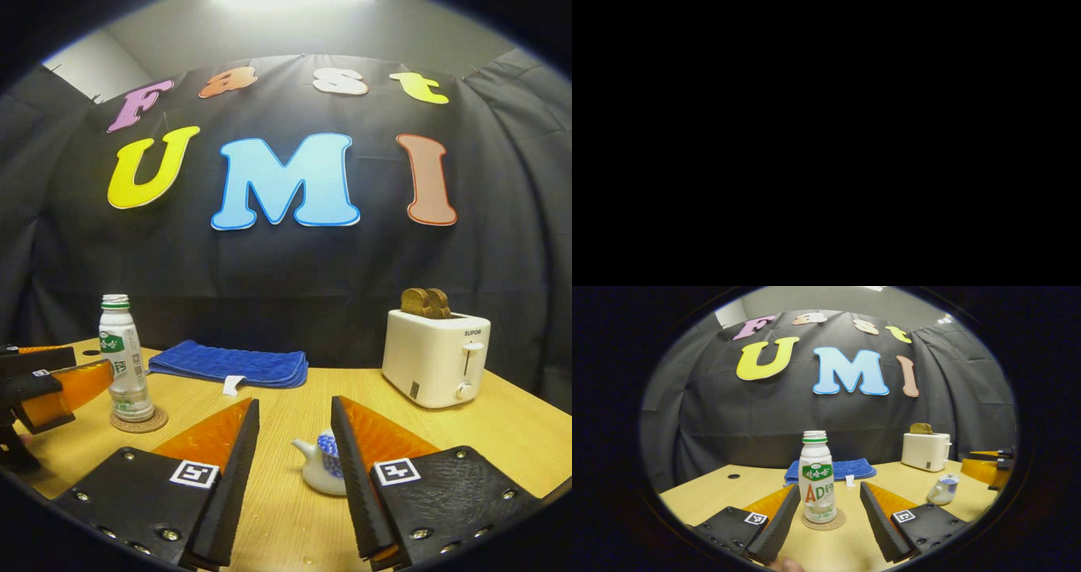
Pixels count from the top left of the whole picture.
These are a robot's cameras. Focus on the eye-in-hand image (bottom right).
Tell me the distance from the viewpoint to the spot at [794, 337]. Use centimeters. Just the number. -> 51.0
From the camera, how far is the spot at [844, 488] (centimeters)? Just the number. -> 34.6
Camera-to-round cork coaster seen at [827, 526] range (centimeters)? Just the number. -> 17.6
